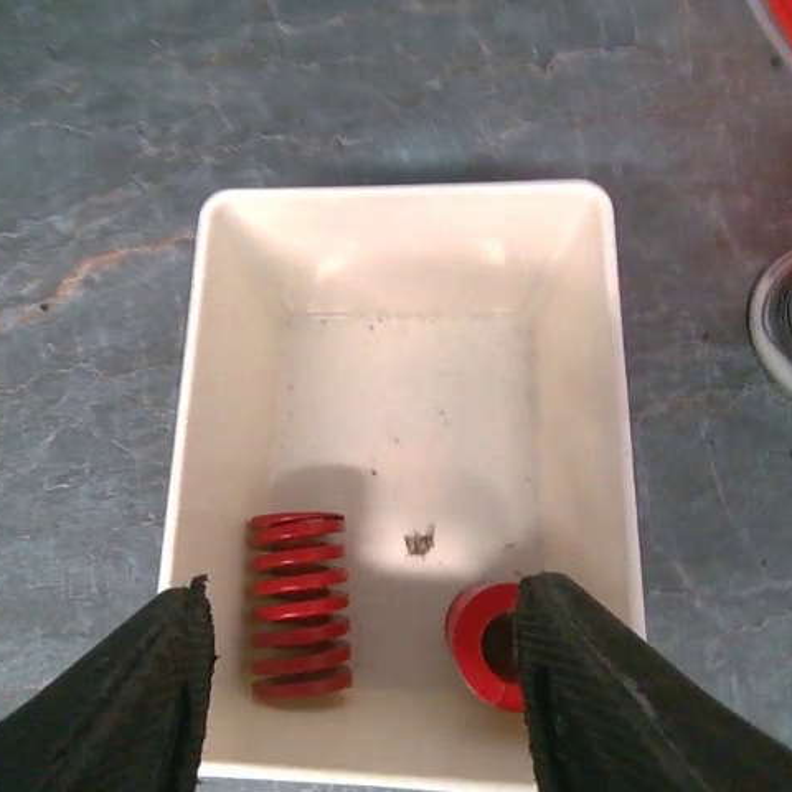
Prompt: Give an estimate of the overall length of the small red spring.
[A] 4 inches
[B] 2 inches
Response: B

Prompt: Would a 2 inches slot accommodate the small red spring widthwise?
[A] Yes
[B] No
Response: A

